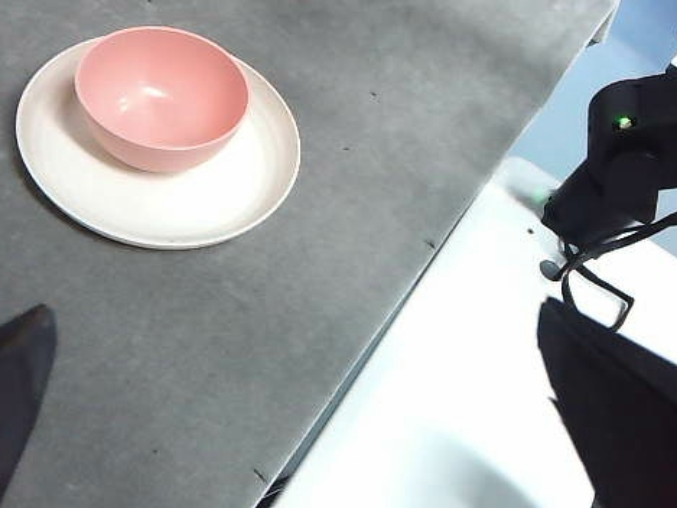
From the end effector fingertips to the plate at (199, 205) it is 34.7cm.
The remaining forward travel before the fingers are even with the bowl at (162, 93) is 39.4cm.
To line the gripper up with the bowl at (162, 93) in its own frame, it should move 10.9cm left and 5.8cm down.
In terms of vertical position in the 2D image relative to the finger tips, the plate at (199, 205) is further up.
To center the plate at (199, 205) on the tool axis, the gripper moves 7.2cm left and 12.0cm down.
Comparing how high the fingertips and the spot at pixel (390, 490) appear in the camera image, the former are higher.
